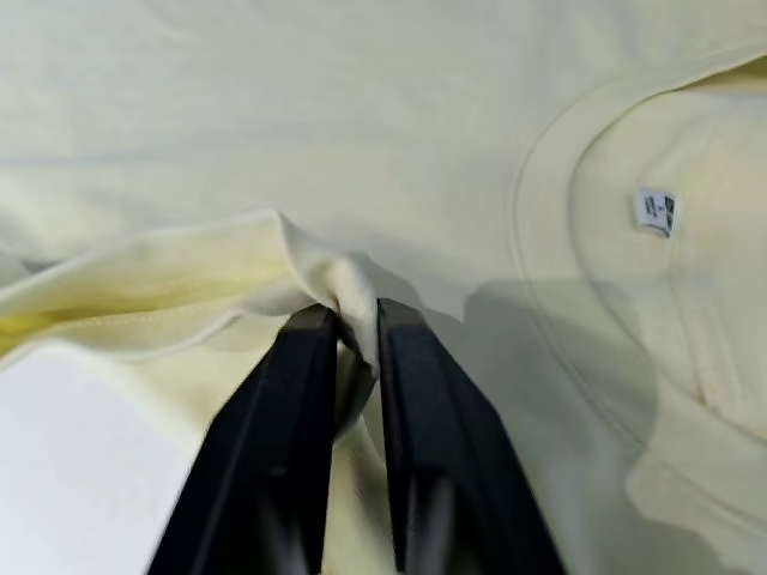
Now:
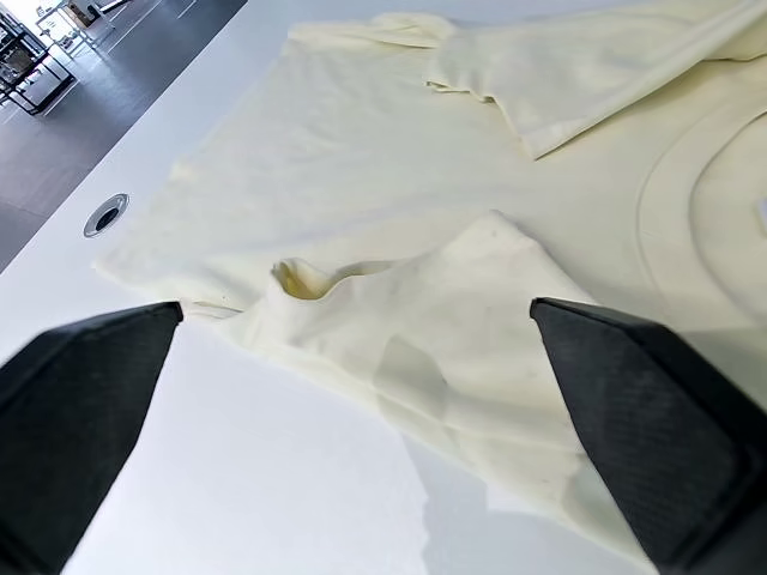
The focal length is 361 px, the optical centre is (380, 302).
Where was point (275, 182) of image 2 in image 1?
[75, 72]
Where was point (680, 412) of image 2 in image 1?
on the gripper
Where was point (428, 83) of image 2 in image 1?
out of view
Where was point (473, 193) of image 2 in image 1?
[326, 134]
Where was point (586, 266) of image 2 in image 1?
[431, 249]
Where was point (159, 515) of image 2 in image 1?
out of view
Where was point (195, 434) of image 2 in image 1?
out of view
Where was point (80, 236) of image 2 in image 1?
out of view
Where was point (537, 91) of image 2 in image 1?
[419, 21]
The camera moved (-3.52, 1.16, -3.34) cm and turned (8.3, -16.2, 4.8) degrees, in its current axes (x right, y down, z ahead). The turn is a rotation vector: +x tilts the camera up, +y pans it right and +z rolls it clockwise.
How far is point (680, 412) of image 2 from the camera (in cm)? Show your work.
Same point in image 1: it moves with the camera, so can't triangulate
Depth by eye ≈ 5.3 cm
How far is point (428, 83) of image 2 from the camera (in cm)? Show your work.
Same point in image 1: out of view, so can't triangulate
Depth by eye ≈ 29.2 cm
